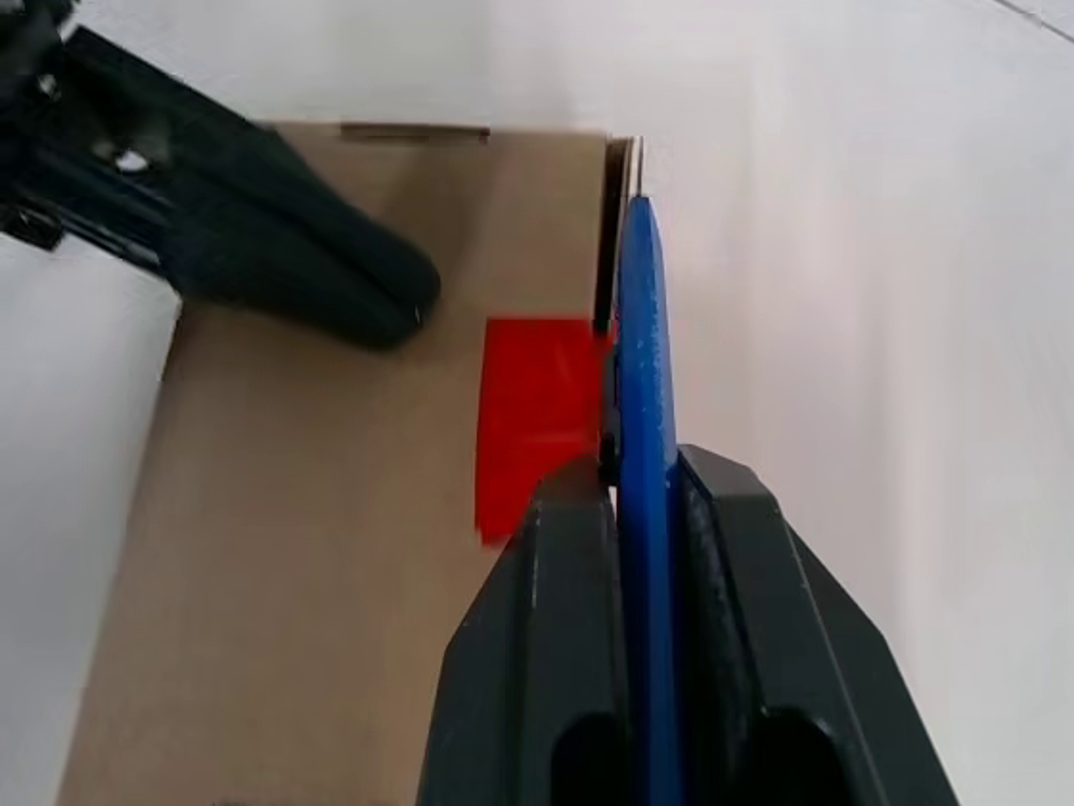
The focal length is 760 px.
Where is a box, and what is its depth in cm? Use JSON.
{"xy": [303, 565], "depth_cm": 13.4}
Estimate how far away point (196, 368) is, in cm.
14.8
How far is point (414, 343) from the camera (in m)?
0.152
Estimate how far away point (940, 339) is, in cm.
22.2
